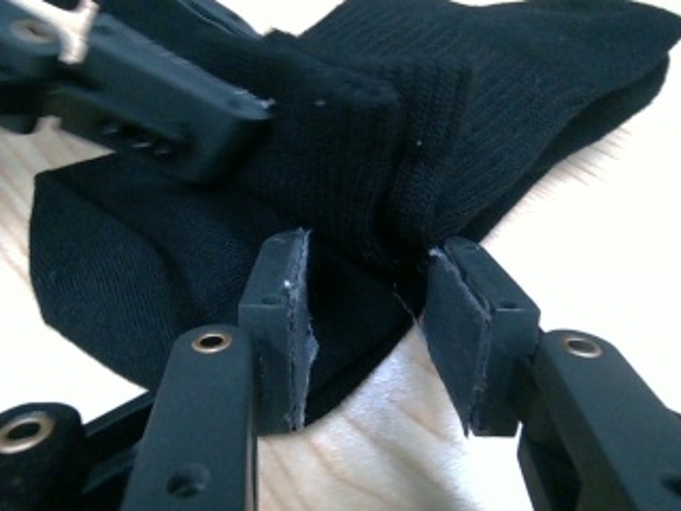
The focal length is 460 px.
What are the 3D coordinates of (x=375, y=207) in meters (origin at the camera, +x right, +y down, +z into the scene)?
(0.007, -0.009, 0.089)

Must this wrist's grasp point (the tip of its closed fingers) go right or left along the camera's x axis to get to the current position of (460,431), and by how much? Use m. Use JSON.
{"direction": "right", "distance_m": 0.019}

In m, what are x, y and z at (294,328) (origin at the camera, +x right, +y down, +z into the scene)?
(-0.007, 0.011, 0.068)

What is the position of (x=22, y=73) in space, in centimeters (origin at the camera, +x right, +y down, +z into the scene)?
(-5.3, -3.0, 7.6)

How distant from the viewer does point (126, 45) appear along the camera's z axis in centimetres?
8.4

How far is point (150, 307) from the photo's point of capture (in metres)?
0.098

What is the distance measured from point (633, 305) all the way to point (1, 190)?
17.1cm

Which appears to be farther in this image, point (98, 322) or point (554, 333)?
point (98, 322)

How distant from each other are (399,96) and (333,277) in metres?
0.039

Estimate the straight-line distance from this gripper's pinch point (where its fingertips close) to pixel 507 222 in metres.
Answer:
0.042

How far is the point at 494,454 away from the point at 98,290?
0.091m

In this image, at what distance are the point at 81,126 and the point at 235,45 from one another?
35mm

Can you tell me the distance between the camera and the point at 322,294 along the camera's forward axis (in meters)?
0.099

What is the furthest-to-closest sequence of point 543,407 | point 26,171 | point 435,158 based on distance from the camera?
point 26,171
point 435,158
point 543,407

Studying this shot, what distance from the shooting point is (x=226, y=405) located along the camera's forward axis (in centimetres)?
5.3

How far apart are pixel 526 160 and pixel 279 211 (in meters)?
0.056

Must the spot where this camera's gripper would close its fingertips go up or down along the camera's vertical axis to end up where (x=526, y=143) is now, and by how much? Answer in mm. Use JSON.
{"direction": "up", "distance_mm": 31}

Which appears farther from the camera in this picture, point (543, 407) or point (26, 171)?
point (26, 171)

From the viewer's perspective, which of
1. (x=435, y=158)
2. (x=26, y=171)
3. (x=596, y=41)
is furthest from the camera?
(x=26, y=171)

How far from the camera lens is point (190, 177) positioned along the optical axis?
0.096 m

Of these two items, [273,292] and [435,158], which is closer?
[273,292]

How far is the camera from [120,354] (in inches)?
3.75

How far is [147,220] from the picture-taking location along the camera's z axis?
10.8 cm

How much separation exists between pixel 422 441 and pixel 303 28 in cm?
14.2

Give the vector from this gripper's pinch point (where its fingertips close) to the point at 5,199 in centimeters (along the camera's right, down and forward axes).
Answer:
(-10.1, -2.2, 1.5)

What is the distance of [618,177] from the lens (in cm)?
13.2

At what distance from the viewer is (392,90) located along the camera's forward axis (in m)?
0.082
